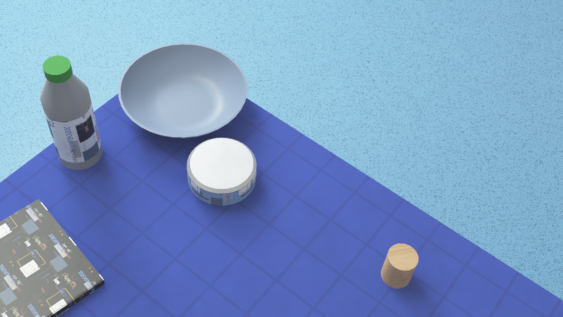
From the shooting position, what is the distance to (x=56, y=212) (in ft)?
2.717

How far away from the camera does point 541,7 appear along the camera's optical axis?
234.2 centimetres

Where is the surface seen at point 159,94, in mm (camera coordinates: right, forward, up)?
(-166, 947, 87)

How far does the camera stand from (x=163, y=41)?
212.5 centimetres

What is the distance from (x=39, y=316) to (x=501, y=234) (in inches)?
52.23

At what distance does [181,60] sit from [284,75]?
111.6 centimetres

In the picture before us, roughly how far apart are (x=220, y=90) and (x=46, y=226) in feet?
0.970

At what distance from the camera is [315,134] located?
6.362 feet

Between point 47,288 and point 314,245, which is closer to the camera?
point 47,288

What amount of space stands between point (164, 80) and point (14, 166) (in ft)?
3.317

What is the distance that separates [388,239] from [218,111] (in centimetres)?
28.5

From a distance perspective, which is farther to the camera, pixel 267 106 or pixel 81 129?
pixel 267 106

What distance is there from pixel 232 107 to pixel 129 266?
0.256 metres

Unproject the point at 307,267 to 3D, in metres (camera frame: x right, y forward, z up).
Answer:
(0.030, 0.805, -0.127)

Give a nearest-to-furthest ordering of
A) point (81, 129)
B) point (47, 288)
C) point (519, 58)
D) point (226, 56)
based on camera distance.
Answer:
point (47, 288), point (81, 129), point (226, 56), point (519, 58)

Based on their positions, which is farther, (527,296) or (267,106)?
(267,106)

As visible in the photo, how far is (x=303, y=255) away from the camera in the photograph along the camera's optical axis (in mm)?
815

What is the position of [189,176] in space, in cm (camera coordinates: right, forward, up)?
(-11.1, 83.5, -2.2)

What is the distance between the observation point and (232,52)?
211.5cm

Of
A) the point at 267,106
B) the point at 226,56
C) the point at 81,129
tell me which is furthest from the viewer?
the point at 267,106

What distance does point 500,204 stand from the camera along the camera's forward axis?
1.835 metres

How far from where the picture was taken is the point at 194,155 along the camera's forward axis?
849mm

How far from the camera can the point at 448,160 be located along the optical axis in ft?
6.285
